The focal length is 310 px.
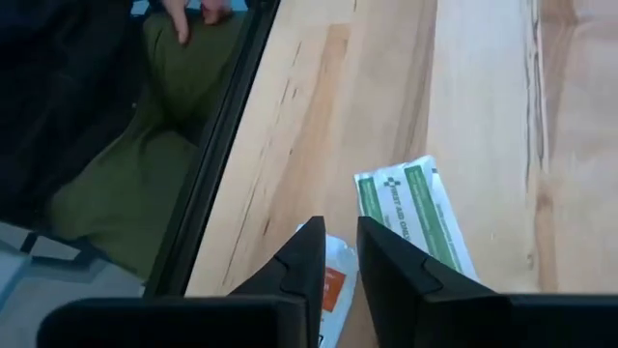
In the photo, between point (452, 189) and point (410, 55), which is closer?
point (452, 189)

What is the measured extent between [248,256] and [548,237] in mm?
114

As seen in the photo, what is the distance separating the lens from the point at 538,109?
4.87 inches

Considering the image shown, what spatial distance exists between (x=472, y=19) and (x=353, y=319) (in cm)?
14.6

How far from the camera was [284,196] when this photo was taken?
0.470 ft

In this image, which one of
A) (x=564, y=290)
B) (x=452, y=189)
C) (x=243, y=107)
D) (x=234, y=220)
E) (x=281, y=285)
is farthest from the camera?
(x=243, y=107)

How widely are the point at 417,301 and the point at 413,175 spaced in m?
0.077

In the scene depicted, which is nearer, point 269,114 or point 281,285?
point 281,285

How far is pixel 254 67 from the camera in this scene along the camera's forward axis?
182 millimetres

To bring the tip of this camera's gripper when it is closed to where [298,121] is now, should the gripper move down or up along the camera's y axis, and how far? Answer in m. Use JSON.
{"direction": "up", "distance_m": 0.045}

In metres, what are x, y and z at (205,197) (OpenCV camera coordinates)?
(-0.054, 0.012, 0.155)

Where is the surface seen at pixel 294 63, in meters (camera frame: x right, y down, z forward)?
(-0.011, -0.061, 0.174)

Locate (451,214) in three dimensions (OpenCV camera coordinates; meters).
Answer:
(0.052, 0.015, 0.118)

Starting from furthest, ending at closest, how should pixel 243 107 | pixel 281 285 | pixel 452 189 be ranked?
pixel 243 107
pixel 452 189
pixel 281 285

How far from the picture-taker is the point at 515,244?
0.108 metres

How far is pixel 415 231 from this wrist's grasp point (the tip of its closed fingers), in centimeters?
3.0

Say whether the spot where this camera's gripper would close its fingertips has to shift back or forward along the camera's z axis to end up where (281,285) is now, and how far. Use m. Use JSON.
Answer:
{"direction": "back", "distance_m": 0.048}

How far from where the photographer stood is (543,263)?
10.3 centimetres

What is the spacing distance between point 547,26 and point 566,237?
0.308ft

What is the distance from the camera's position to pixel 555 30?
0.443ft

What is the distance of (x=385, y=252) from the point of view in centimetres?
7.6

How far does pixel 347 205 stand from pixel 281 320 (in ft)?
0.318

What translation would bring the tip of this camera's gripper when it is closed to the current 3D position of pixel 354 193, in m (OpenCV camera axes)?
(0.007, -0.010, 0.024)

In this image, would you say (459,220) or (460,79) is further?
(460,79)

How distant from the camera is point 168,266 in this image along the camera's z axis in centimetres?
14.6

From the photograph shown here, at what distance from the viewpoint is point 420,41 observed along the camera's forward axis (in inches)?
6.09

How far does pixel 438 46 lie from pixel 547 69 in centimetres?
4.6
